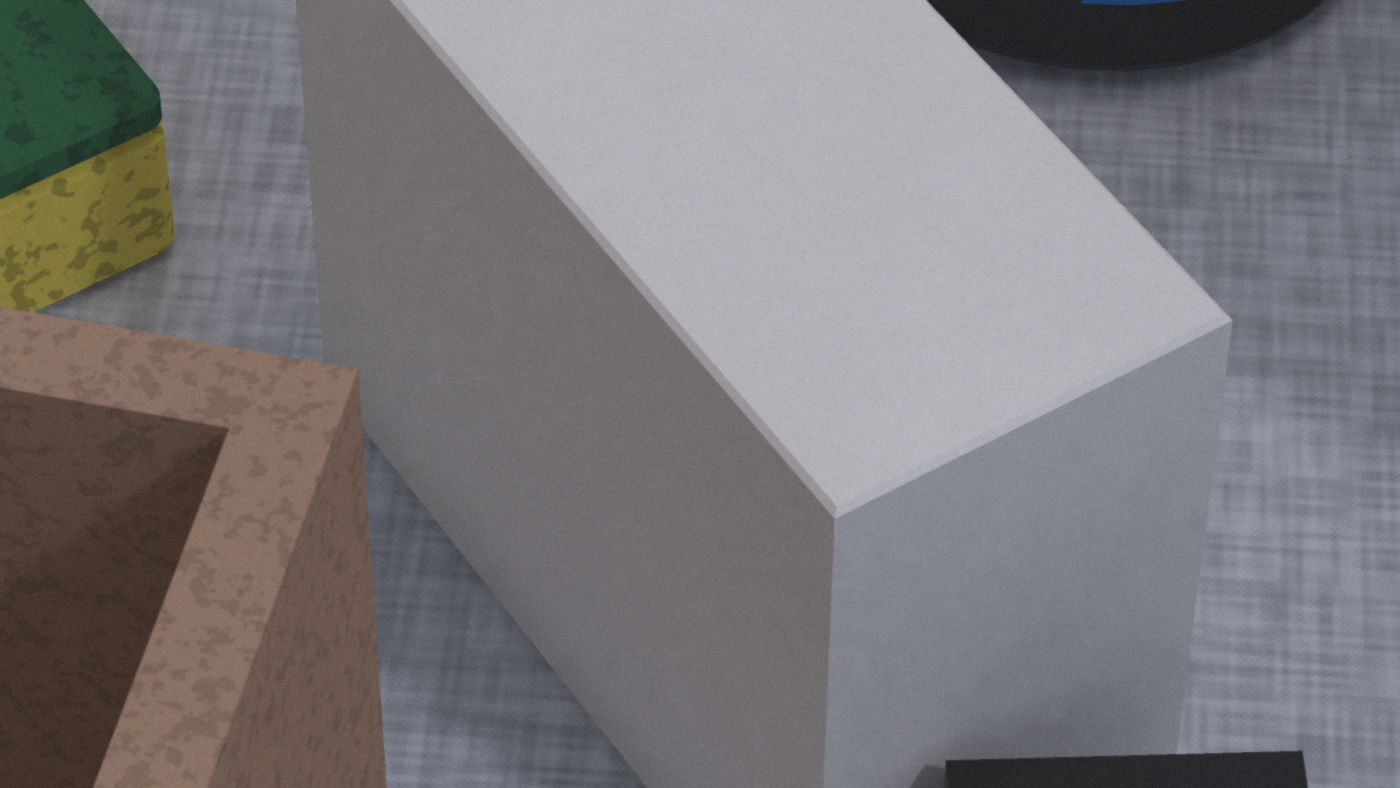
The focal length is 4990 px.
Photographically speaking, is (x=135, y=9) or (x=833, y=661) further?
(x=135, y=9)

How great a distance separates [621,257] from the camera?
572 millimetres

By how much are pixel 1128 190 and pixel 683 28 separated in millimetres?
131

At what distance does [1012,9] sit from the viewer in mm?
715

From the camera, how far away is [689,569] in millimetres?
593

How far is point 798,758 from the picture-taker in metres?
0.588

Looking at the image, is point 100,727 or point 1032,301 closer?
point 100,727

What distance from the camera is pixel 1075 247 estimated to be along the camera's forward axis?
0.574m

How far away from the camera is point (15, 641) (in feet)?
1.370

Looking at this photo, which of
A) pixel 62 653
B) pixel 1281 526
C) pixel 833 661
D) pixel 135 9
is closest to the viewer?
pixel 62 653

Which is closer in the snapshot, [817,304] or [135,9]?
[817,304]

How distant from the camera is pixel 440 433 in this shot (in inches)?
25.65

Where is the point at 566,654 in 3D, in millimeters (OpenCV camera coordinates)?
(-17, 34, 645)

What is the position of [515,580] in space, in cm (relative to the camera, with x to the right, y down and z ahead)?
(-2.4, 2.4, 65.0)

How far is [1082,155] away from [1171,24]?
23mm

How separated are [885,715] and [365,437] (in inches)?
4.81

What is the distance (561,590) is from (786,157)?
80 mm

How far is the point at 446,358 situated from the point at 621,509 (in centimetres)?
4.4

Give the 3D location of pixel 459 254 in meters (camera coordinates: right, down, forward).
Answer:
(-0.030, -0.017, 0.617)

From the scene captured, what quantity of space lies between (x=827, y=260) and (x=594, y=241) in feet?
0.089

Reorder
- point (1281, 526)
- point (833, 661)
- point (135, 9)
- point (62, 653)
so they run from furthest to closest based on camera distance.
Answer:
point (135, 9) → point (1281, 526) → point (833, 661) → point (62, 653)

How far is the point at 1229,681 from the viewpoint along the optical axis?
652 mm

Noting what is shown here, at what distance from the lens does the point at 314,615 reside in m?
0.394
